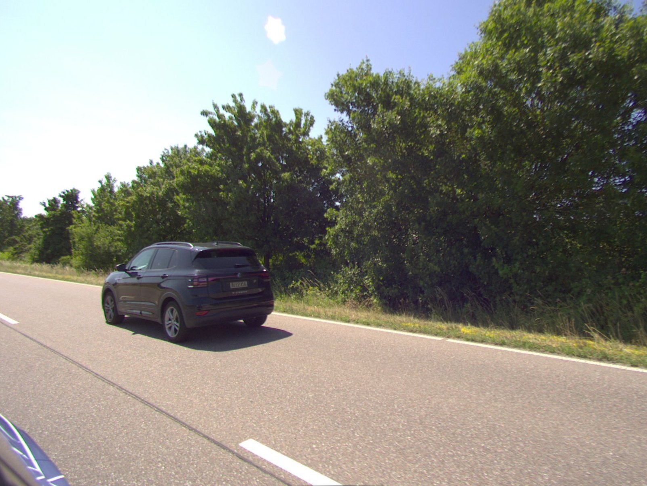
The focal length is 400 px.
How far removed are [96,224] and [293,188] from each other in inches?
850

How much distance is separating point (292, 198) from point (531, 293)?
8977 millimetres

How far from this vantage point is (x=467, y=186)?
1042 cm

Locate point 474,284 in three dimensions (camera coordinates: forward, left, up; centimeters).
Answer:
(955, -366, -97)

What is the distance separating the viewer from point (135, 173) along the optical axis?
24797mm

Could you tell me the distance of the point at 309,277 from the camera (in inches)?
200

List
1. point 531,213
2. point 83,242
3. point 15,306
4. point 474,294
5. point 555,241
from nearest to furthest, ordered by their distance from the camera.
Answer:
point 531,213
point 474,294
point 555,241
point 15,306
point 83,242

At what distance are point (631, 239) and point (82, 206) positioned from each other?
114 feet

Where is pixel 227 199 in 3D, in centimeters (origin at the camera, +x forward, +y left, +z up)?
(1523, 353, 157)

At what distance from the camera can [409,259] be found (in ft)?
34.2

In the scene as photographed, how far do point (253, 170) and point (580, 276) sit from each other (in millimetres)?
11292

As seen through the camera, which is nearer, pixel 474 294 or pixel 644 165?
pixel 644 165

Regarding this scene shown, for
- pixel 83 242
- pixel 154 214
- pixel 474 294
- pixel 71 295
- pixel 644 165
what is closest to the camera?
pixel 644 165

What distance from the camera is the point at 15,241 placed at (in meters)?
45.6

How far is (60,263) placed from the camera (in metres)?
36.7

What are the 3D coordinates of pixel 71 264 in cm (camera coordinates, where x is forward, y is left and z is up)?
(3128, 1883, -157)

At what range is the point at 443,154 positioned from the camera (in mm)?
9297

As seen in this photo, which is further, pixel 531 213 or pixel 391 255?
pixel 391 255

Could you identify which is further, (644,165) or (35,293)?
(35,293)

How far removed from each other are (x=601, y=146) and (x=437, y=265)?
13.9 feet

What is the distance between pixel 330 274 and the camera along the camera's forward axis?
5.39m

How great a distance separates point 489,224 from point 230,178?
10.4 metres

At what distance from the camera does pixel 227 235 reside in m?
16.6
